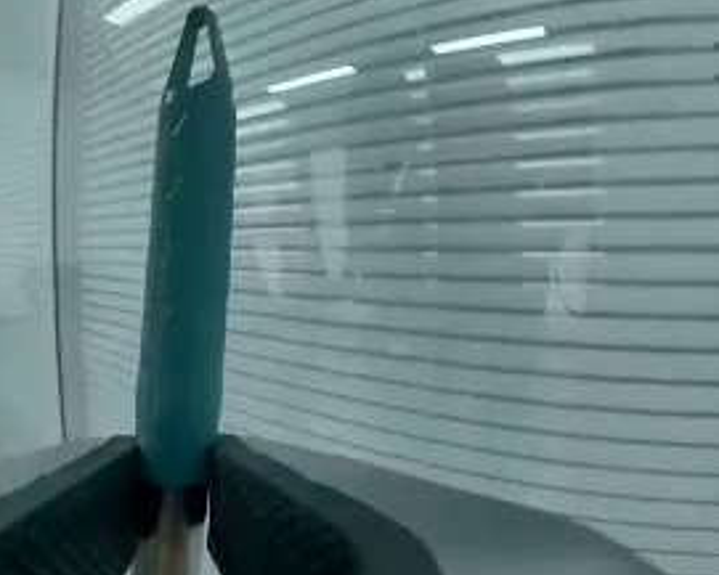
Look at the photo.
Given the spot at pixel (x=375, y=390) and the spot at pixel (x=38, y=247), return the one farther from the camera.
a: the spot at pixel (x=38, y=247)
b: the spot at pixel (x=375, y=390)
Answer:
a
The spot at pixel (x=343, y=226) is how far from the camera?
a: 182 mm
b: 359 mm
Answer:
b
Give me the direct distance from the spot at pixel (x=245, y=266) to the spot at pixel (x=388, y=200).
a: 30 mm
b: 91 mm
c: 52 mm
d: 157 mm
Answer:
d
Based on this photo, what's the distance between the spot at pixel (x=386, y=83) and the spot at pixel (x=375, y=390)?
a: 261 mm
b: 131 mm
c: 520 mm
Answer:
a
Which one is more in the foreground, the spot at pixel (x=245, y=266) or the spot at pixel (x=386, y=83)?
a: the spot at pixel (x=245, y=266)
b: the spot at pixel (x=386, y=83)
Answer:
b
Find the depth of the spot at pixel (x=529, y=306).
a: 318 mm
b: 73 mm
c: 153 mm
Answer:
a
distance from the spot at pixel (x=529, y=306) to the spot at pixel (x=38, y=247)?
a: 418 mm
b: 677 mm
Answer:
b
